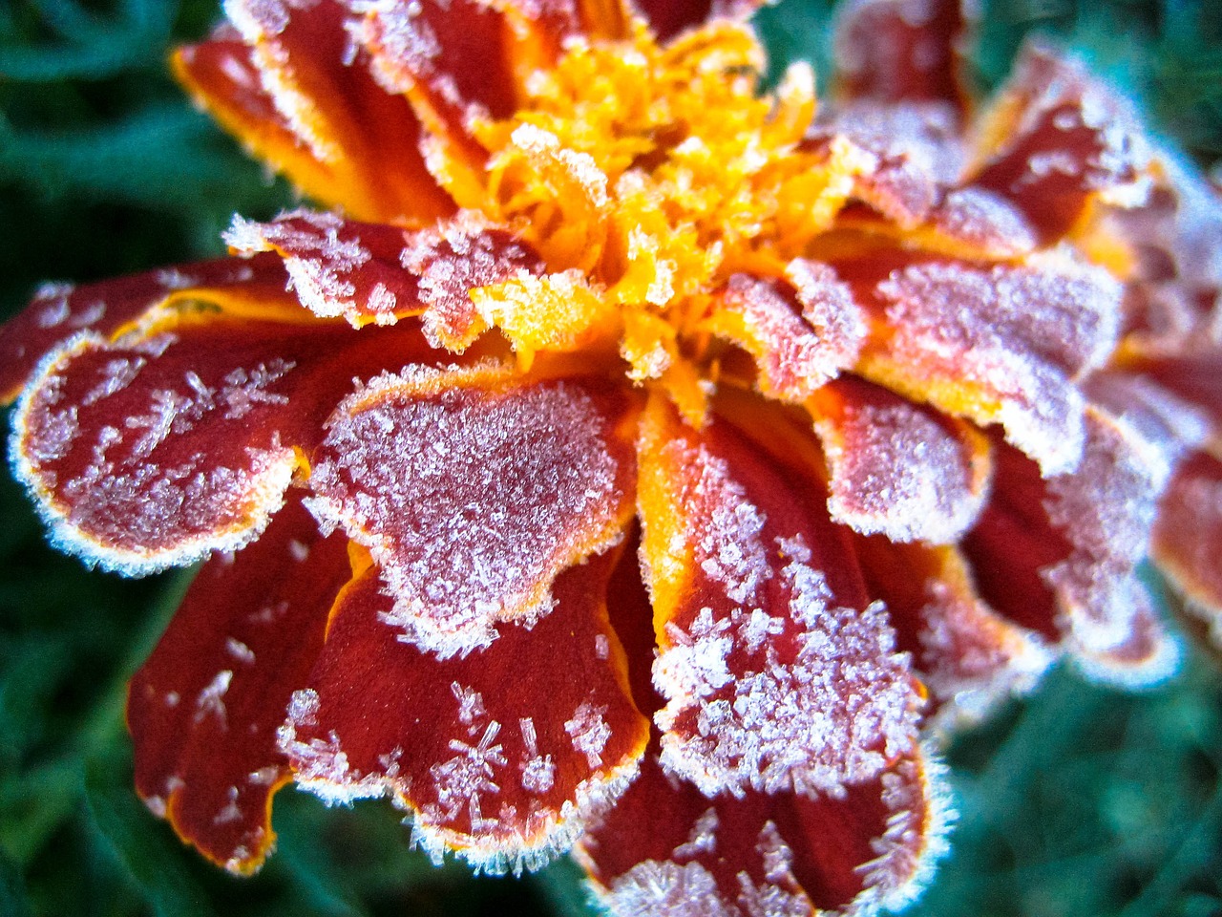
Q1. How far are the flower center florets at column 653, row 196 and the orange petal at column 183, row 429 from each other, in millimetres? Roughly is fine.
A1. 20 millimeters

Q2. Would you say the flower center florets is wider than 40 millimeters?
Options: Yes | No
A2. No

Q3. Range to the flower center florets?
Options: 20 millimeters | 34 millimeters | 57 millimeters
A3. 57 millimeters

